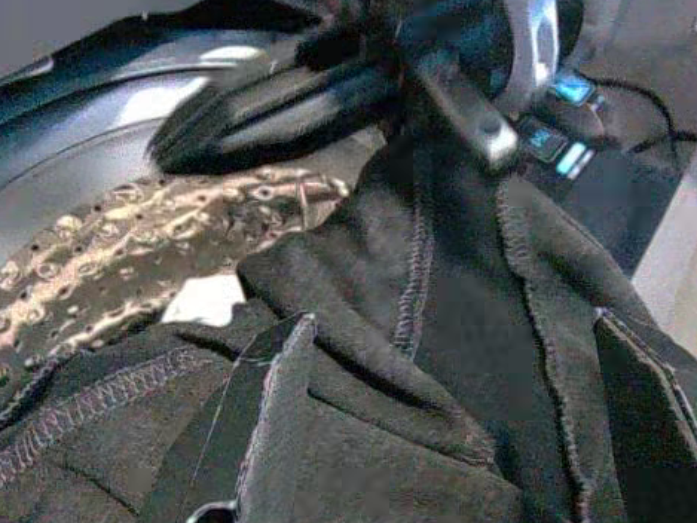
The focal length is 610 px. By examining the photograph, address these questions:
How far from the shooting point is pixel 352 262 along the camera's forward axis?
18.3 centimetres

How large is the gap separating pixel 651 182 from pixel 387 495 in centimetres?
17.0

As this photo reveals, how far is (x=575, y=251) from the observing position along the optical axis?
0.599 feet

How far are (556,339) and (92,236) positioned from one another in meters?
0.444

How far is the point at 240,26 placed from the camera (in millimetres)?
458

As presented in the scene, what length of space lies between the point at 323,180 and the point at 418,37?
352 mm

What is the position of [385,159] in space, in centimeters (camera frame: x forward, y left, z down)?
(20.2, -1.2, -3.5)

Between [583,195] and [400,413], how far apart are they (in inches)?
4.45

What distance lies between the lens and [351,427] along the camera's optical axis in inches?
5.41

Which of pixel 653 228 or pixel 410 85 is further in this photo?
pixel 653 228

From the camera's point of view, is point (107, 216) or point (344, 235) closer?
point (344, 235)

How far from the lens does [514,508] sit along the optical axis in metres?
0.122

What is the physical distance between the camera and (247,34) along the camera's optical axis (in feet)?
1.497

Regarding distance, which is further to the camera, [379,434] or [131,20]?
[131,20]

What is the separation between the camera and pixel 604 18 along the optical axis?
0.654 feet

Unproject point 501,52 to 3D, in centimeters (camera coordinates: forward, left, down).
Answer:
(18.1, -4.7, -6.5)

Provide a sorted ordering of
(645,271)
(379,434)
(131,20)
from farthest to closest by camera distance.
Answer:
(131,20)
(645,271)
(379,434)

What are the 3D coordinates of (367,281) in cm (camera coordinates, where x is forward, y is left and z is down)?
(17.8, -0.5, 0.6)

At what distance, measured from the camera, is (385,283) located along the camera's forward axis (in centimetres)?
17.8

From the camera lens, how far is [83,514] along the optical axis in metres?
0.126

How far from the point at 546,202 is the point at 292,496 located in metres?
0.138

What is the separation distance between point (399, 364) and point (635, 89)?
0.564 ft

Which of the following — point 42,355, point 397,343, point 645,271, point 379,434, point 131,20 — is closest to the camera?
point 379,434
